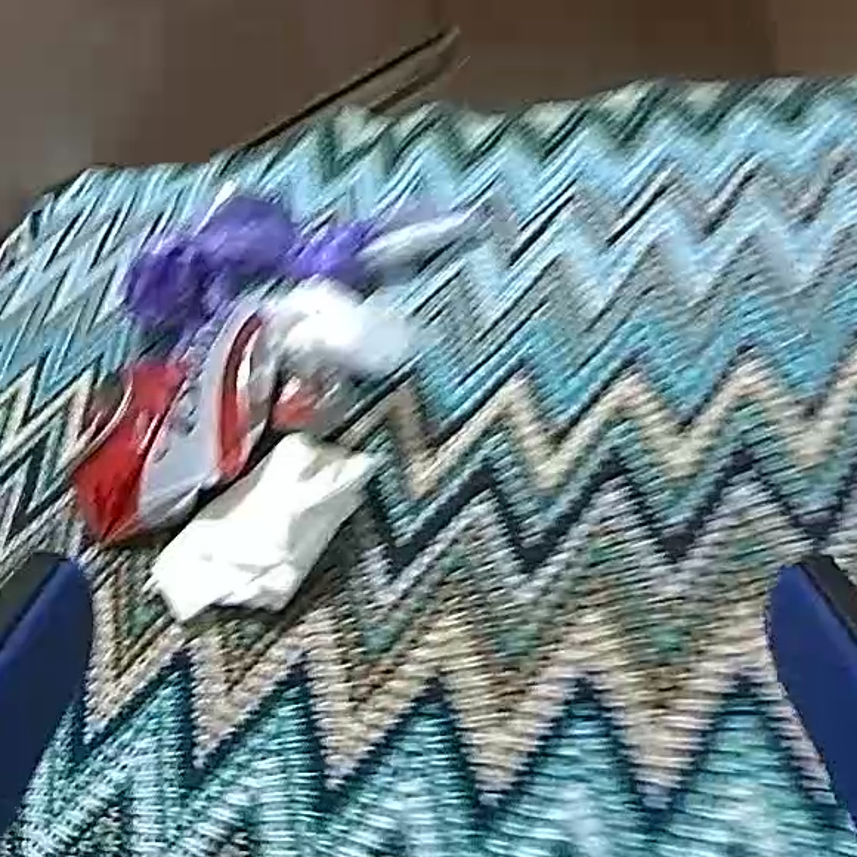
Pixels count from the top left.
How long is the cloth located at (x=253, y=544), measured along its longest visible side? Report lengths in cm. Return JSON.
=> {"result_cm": 8.0}
